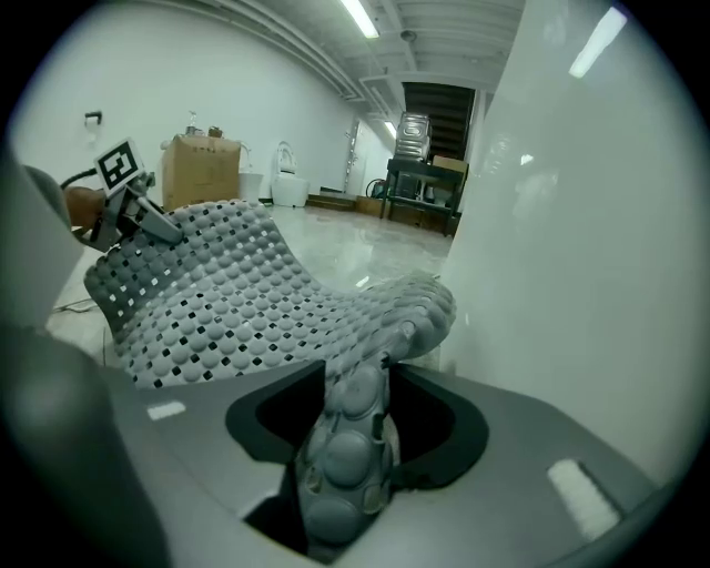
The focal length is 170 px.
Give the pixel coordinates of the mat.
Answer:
(222, 300)

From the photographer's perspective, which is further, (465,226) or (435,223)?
(435,223)

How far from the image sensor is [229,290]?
21.5 centimetres

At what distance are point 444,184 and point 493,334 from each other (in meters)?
2.750

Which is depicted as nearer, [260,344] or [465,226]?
[260,344]

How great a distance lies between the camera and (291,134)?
2.031 m

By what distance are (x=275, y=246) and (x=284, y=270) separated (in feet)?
0.177

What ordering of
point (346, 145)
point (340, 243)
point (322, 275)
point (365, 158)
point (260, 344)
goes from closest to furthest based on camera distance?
point (260, 344)
point (322, 275)
point (340, 243)
point (346, 145)
point (365, 158)

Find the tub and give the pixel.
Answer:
[599,277]

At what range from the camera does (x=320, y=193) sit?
125.90 inches

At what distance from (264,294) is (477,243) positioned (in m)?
0.377

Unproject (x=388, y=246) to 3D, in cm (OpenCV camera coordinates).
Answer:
(16.8, -17.7, 85.9)

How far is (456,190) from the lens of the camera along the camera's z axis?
176.7 centimetres

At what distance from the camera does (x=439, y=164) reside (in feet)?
6.564

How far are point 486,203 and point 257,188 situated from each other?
202.7 centimetres

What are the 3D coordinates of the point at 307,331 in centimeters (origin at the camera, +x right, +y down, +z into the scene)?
(-6.9, 7.2, 22.3)

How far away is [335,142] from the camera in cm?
295.9

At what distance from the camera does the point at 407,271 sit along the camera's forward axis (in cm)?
58.9

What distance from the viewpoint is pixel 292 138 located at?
6.806 feet
